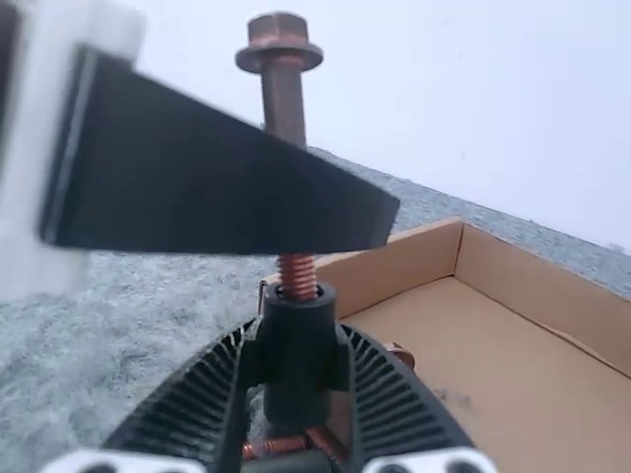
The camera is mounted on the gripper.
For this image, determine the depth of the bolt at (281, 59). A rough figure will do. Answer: Approximately 103 mm.
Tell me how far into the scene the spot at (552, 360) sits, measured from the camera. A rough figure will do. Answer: Approximately 258 mm.
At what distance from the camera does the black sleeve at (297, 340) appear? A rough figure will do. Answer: Approximately 109 mm.
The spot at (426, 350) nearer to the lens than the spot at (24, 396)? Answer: No.
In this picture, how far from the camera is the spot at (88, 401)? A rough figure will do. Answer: Approximately 183 mm.
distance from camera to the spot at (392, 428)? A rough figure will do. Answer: Approximately 83 mm.
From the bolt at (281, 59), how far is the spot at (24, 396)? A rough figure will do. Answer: Approximately 173 mm.
